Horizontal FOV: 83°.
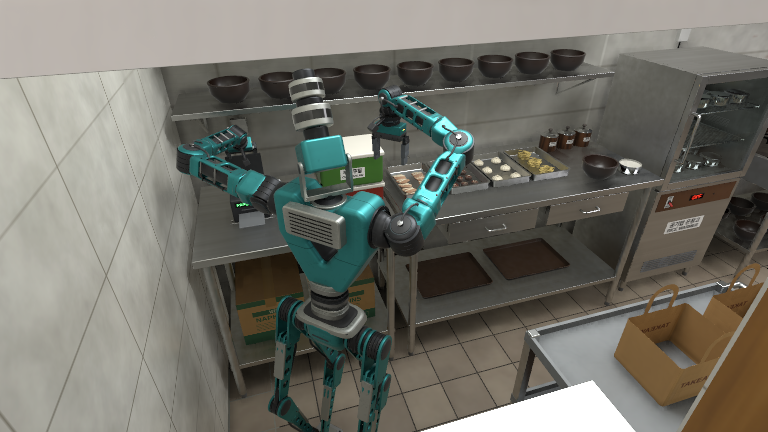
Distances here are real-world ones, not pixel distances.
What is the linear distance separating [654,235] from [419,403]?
161.6 cm

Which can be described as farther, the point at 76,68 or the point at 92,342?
the point at 92,342

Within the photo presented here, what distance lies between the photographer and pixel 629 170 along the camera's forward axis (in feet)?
6.97

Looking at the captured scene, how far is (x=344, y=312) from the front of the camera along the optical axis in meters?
1.30

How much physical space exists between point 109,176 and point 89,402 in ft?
1.69

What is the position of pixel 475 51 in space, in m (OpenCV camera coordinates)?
(0.456, -0.819, 2.154)

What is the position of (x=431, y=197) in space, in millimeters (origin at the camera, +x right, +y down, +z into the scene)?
(122, -48, 1115)

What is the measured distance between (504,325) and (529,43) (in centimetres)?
152.3

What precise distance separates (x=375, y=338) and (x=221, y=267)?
1.38 meters

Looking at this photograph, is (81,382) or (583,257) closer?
(81,382)

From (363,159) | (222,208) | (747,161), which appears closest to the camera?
(363,159)

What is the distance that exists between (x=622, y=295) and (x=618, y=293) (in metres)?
0.02

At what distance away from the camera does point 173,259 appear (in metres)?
1.48

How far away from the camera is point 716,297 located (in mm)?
1275

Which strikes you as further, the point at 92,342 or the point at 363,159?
the point at 363,159

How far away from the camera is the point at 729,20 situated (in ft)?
0.56

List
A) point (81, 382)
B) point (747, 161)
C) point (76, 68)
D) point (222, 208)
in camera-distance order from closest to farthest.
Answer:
point (76, 68)
point (81, 382)
point (222, 208)
point (747, 161)

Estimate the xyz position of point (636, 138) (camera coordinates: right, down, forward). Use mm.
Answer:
(1365, -419, 2339)

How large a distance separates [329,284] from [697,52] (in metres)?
2.42

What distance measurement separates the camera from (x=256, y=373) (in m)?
2.19

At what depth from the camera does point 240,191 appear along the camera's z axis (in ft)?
4.13

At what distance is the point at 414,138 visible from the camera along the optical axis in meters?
2.30

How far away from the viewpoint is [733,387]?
616mm
